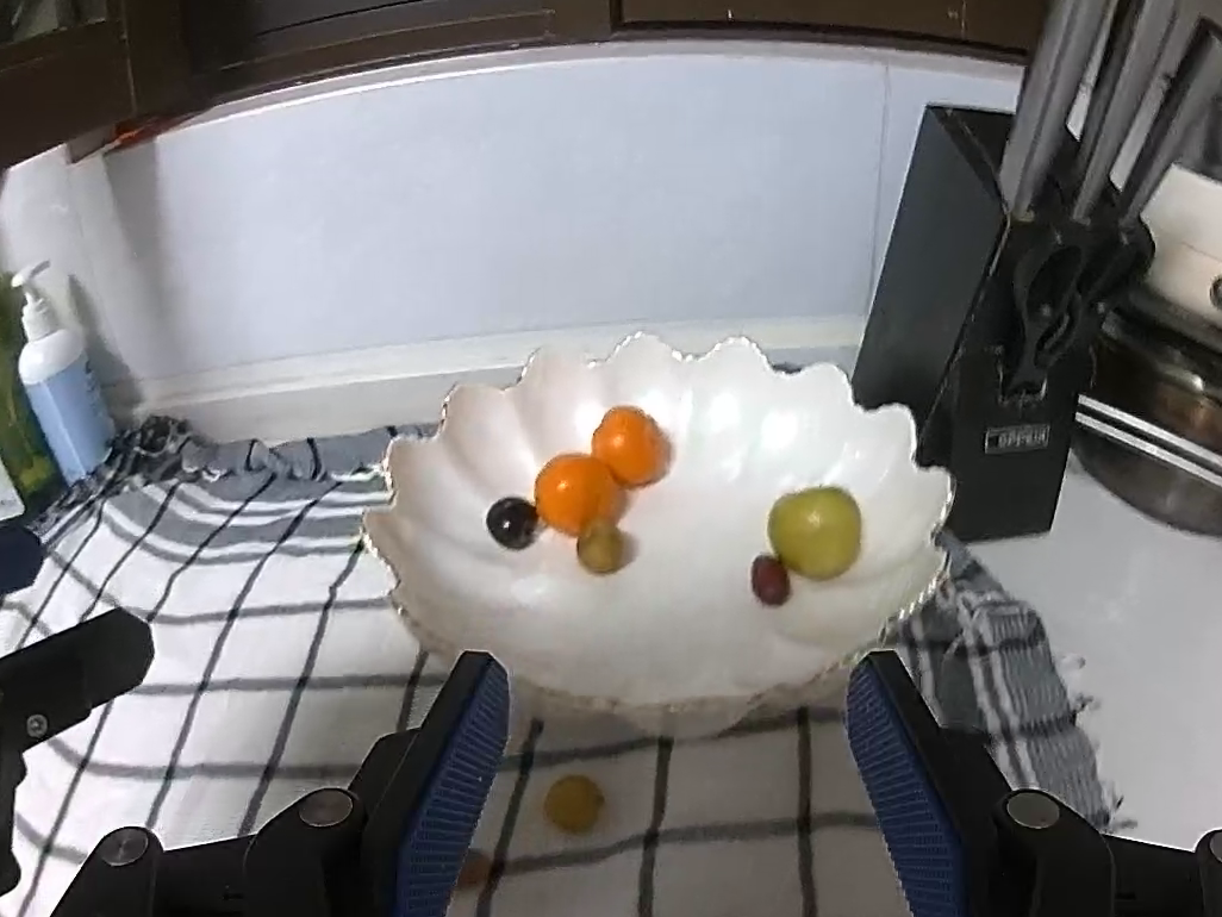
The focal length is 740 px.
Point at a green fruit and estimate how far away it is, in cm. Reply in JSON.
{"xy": [809, 526], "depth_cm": 35.6}
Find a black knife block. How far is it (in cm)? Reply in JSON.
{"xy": [941, 343], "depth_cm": 36.1}
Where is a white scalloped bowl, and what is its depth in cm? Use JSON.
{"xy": [669, 644], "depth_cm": 34.1}
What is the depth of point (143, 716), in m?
0.293
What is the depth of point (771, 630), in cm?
34.3
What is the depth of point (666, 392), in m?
0.464
